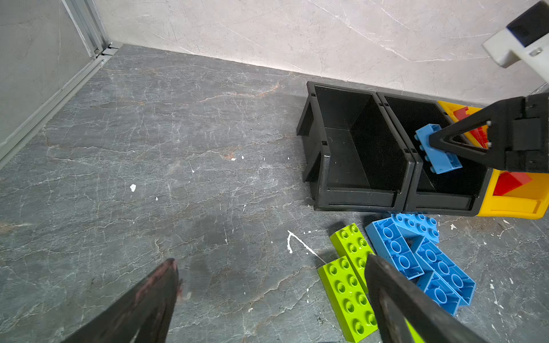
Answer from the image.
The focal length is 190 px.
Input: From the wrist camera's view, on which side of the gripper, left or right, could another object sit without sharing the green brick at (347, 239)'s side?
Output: left
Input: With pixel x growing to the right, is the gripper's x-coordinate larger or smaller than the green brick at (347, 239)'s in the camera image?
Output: smaller
